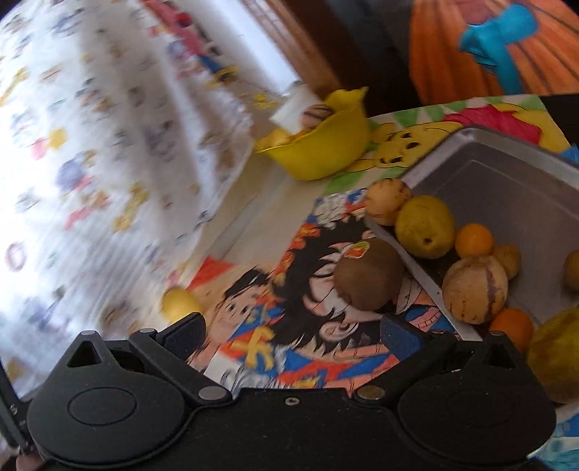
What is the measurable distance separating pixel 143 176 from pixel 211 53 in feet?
1.045

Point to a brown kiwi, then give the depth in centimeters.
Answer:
(368, 279), 20.1 centimeters

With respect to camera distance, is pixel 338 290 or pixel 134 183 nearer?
pixel 338 290

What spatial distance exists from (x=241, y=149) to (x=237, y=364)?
1.190ft

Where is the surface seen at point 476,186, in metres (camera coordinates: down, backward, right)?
(-0.068, -0.233, 0.194)

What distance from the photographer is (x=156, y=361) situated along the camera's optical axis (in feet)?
0.218

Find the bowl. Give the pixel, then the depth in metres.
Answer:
(322,145), 0.378 metres

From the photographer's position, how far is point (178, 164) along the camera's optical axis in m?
0.384

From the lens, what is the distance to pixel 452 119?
1.173 feet

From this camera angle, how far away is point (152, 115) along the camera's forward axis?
347 mm

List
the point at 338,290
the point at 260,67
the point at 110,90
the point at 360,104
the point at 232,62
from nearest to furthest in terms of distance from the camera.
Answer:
1. the point at 338,290
2. the point at 110,90
3. the point at 360,104
4. the point at 232,62
5. the point at 260,67

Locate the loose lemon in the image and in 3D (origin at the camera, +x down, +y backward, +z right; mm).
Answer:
[178, 304], at (74, -340, -154)

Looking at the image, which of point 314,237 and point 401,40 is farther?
point 401,40

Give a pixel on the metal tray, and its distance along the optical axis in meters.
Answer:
(506,181), 0.206 meters

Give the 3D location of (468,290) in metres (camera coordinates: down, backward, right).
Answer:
(0.024, -0.137, 0.105)

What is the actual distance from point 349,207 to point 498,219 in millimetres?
200

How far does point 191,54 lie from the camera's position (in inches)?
14.40

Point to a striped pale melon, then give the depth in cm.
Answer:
(474, 289), 13.4 cm

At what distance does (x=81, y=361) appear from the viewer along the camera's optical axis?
6.3cm

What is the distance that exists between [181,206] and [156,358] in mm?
359

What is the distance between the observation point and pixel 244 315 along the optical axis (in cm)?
31.8

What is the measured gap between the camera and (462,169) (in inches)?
10.20
